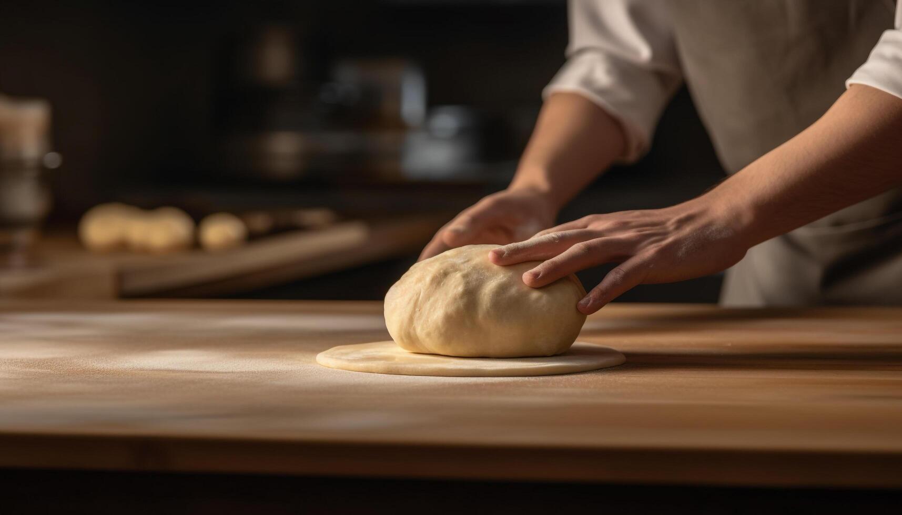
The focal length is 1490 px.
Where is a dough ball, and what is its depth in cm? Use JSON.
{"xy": [480, 308], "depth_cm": 122.4}
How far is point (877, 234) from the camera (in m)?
1.70
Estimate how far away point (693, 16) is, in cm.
174.0
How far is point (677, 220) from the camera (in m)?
1.32
